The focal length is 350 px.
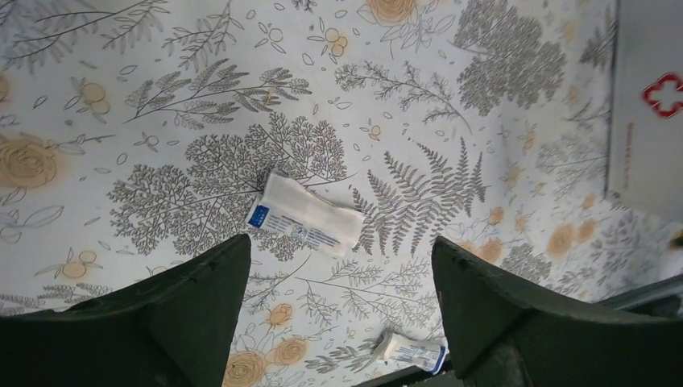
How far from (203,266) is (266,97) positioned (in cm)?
14.6

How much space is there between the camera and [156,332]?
74 mm

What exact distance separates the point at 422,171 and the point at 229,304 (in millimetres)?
204

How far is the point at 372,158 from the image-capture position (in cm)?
26.4

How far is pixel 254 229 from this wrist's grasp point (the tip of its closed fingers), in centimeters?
11.3

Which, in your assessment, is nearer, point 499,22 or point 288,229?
point 288,229

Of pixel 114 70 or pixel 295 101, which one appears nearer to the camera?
pixel 114 70

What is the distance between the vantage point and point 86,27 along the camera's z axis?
6.94 inches

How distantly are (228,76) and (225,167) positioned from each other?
0.056 m

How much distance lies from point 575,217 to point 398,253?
232mm

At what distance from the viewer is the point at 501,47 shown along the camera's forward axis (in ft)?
0.912

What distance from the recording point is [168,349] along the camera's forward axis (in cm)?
7.9

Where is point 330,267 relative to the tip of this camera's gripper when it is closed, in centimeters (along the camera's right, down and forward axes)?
(-0.8, 3.8, 13.0)

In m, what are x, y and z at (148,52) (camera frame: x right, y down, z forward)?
(-0.108, -0.080, 0.190)

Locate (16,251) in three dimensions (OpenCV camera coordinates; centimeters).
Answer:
(-18.5, 3.1, 19.4)

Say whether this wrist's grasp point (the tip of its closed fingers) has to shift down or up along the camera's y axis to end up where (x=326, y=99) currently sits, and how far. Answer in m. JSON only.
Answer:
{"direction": "up", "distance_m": 0.085}

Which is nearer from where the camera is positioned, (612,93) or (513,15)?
(513,15)

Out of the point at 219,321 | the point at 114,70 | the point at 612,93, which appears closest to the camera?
the point at 219,321

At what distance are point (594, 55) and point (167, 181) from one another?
0.381 metres

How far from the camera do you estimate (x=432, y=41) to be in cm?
25.3

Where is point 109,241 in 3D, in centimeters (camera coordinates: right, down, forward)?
(-14.3, 2.7, 21.1)

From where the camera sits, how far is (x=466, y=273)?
0.102m

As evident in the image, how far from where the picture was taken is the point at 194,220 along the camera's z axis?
0.743 feet

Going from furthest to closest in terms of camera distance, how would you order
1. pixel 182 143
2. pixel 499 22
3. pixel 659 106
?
1. pixel 659 106
2. pixel 499 22
3. pixel 182 143

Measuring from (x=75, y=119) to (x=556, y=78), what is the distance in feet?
1.205

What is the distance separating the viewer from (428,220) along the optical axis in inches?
11.98

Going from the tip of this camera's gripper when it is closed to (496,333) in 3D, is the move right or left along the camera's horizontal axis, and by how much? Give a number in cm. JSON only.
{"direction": "right", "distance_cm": 3.9}
